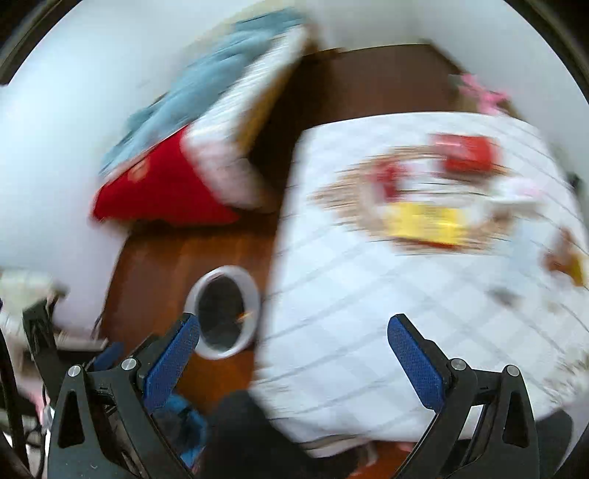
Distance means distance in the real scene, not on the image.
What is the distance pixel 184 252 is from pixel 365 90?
152.3 centimetres

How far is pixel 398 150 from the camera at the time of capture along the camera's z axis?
341 millimetres

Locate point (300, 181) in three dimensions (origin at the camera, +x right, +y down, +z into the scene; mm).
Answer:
(15, -125, 402)

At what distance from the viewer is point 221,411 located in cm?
25.8

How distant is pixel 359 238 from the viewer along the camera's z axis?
305mm

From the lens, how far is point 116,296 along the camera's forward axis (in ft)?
4.475

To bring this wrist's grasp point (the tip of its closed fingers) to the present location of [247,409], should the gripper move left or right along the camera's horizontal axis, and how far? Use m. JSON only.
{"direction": "left", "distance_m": 0.062}

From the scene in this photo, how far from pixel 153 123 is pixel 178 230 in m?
0.723

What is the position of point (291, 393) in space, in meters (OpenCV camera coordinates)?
(-0.001, 0.183, 0.250)

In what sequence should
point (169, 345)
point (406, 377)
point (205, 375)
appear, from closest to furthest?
point (169, 345) < point (406, 377) < point (205, 375)

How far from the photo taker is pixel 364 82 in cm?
122.7

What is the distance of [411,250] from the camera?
0.266 m

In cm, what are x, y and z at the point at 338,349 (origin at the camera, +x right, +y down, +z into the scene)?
(5.6, 12.0, 25.3)

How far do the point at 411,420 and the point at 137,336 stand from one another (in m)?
1.425

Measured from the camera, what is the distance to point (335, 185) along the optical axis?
14.28 inches

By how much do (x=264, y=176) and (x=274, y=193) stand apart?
161 millimetres

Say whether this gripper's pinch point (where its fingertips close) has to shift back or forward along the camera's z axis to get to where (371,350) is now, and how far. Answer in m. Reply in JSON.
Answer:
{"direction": "forward", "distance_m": 0.108}

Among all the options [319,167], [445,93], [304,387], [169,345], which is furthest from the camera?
[445,93]

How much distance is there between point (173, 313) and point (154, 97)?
2152mm

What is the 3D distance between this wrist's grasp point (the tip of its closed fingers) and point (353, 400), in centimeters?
17.9

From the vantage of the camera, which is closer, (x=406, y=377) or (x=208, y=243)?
(x=406, y=377)

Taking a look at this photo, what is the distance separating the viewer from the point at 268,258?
2.966 feet

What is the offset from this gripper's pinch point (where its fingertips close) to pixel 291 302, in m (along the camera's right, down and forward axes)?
(-0.003, 0.035, 0.179)

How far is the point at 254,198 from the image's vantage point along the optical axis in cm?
80.7

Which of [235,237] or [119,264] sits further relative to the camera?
[119,264]

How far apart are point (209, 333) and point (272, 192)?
0.705 metres

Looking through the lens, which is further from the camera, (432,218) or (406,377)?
(432,218)
